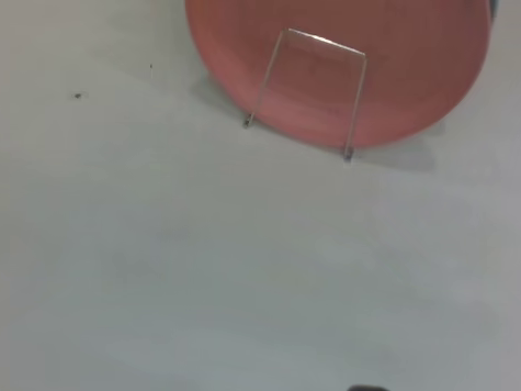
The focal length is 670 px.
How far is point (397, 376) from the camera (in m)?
0.448
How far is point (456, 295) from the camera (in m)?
0.479
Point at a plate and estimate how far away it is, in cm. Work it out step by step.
Position in the image: (407, 55)
Edge pixels: (215, 80), (475, 80)
Apparent span = 475 - 215 = 260 px
Physical span ≈ 18.9 cm
Depth = focal length × physical span / apparent span = 670 × 18.9 / 260 = 48.7 cm
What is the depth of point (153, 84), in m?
0.547
